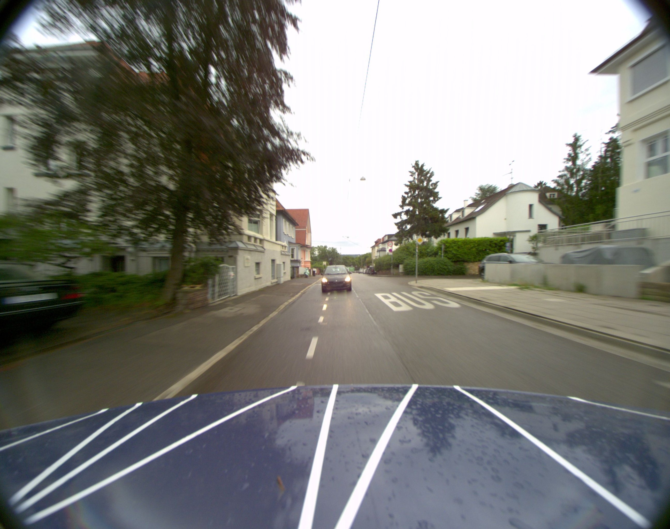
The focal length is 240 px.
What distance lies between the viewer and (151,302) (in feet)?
22.6

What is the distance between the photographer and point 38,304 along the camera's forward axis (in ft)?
13.3

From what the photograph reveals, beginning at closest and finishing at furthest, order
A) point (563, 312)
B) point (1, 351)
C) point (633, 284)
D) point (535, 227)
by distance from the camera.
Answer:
1. point (1, 351)
2. point (563, 312)
3. point (633, 284)
4. point (535, 227)

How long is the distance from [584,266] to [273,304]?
12.2 metres

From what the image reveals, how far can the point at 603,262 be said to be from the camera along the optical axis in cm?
848

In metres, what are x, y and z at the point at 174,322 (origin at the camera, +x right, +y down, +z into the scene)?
(-4.25, 1.45, 6.17)

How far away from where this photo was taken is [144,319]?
608cm

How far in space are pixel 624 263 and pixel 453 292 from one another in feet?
17.5

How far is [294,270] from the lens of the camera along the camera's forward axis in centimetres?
2495

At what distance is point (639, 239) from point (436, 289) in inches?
339

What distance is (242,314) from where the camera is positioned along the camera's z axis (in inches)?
295

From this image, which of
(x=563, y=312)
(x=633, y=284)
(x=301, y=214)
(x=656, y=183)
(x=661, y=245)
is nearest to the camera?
(x=563, y=312)

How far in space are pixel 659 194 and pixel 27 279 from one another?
67.6 feet

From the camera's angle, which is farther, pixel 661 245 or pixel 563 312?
pixel 661 245

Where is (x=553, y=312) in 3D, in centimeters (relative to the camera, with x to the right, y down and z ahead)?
(572, 120, 619)

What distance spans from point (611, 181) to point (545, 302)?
35283mm

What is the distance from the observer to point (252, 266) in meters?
11.9

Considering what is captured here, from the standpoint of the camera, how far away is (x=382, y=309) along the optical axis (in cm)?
837

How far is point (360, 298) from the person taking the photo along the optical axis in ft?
36.7

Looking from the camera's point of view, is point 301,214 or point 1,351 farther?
point 301,214

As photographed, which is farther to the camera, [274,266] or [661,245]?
[274,266]

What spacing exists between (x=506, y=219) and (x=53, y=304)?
34.6m

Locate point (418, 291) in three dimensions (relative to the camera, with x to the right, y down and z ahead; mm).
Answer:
(4341, 1288, 12413)
